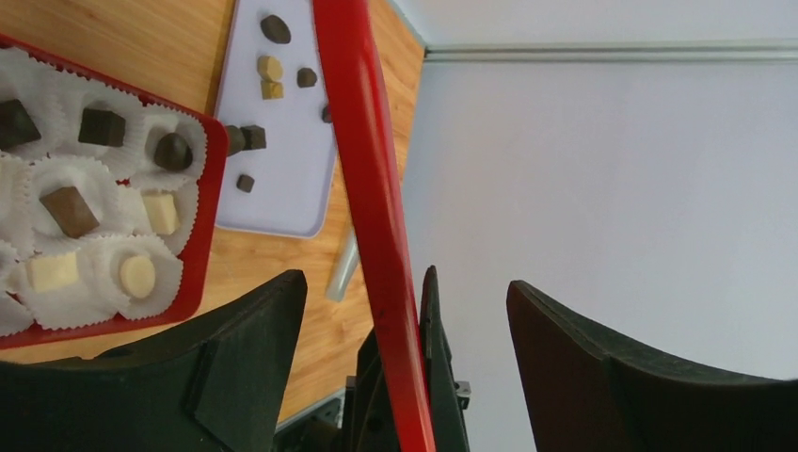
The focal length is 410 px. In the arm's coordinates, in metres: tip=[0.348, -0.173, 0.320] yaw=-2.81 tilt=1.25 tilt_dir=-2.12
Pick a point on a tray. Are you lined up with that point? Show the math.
Tray: at (195, 254)
Spot straight below the gripper: (1, 212)
Gap right in the picture ~ 0.124 m
Gap up in the picture ~ -0.058 m
Picture right, in the arm's axes = (cos(yaw), sin(yaw)) = (cos(-2.81), sin(-2.81)) = (-0.946, -0.326)
Picture up, in the arm's axes = (-sin(yaw), cos(yaw)) = (0.326, -0.946)
Move = gap right * picture right + gap up * picture up = 0.124 * (-0.946, -0.326) + (-0.058) * (0.326, -0.946) = (-0.136, 0.014) m
Goal = tip + move = (0.348, -0.173) + (-0.136, 0.014) = (0.212, -0.159) m
Length of the move = sqrt((-0.136)**2 + 0.014**2) = 0.137 m
Lined up (within 0.02 m)? 0.137 >= 0.02, so no
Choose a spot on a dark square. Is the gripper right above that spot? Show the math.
Dark square: at (103, 122)
Spot straight below the gripper: (1, 212)
Gap right in the picture ~ 0.067 m
Gap up in the picture ~ 0.059 m
Picture right, in the arm's axes = (cos(yaw), sin(yaw)) = (cos(-2.81), sin(-2.81)) = (-0.946, -0.326)
Picture up, in the arm's axes = (-sin(yaw), cos(yaw)) = (0.326, -0.946)
Move = gap right * picture right + gap up * picture up = 0.067 * (-0.946, -0.326) + 0.059 * (0.326, -0.946) = (-0.044, -0.078) m
Goal = tip + move = (0.348, -0.173) + (-0.044, -0.078) = (0.304, -0.251) m
Length of the move = sqrt((-0.044)**2 + (-0.078)**2) = 0.090 m
Lined up (within 0.02 m)? 0.090 >= 0.02, so no
